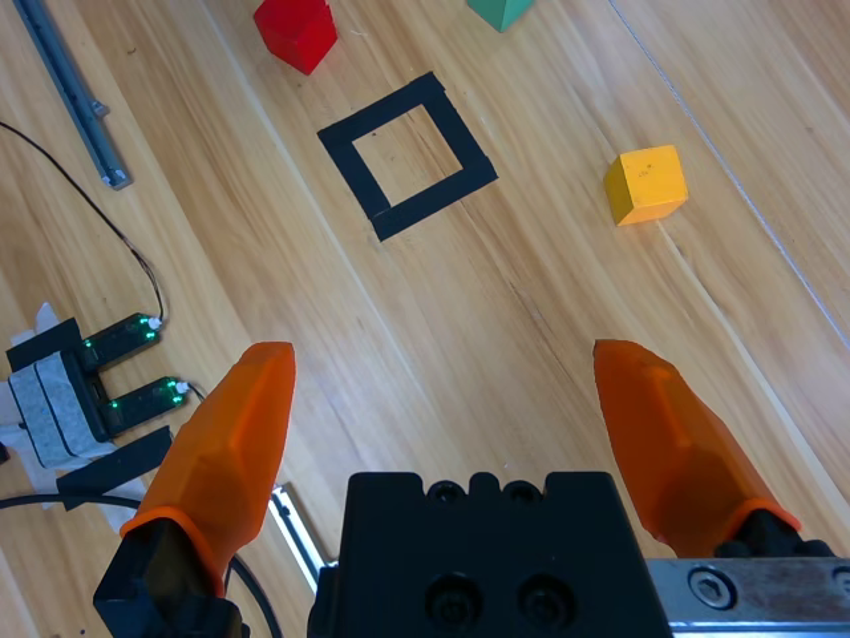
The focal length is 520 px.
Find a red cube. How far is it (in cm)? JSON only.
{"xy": [296, 29], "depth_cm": 37.0}
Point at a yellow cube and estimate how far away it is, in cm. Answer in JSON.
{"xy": [646, 184], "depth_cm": 35.3}
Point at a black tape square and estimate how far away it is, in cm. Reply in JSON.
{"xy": [405, 153], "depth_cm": 39.9}
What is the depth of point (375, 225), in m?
0.39
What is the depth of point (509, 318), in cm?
38.2
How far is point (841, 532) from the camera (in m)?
0.36
